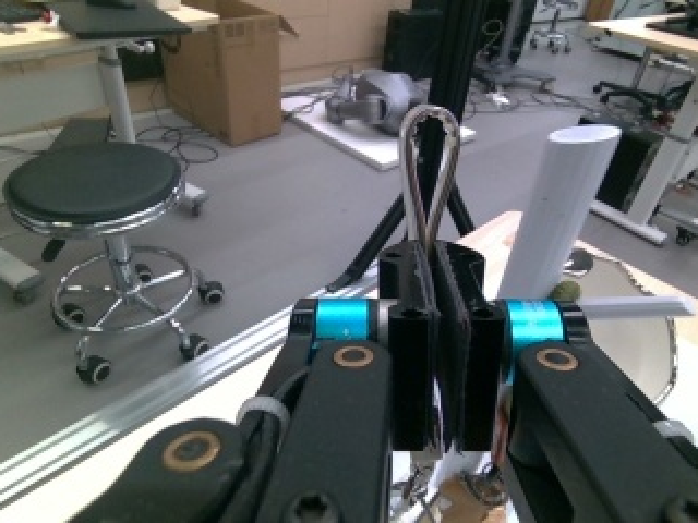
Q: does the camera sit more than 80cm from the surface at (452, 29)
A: yep
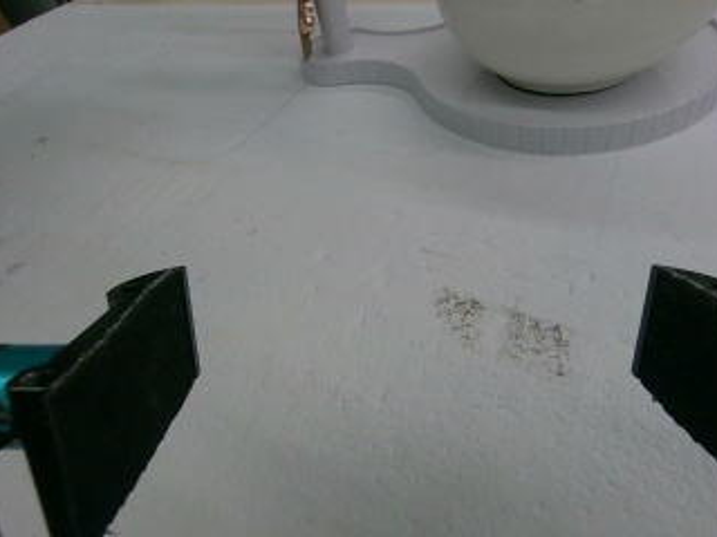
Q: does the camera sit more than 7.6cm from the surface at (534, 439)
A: yep
